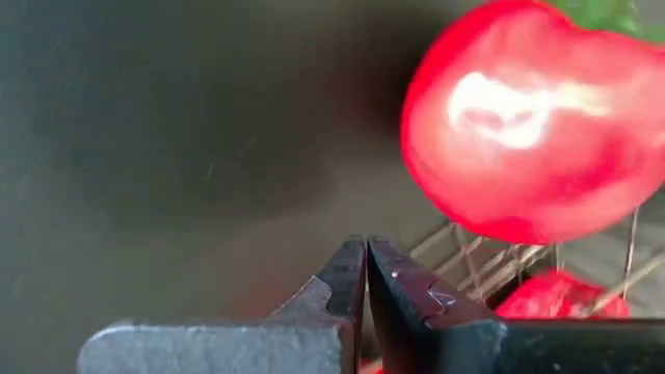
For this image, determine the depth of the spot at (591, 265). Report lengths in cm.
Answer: ~24.5 centimetres
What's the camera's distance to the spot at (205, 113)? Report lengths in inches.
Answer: ~3.8 inches
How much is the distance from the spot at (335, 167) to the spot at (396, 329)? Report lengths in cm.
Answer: ~6.3 centimetres
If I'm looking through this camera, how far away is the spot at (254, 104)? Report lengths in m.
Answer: ~0.100 metres
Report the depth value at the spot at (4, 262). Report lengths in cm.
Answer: ~9.5 centimetres
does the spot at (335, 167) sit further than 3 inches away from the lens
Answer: yes
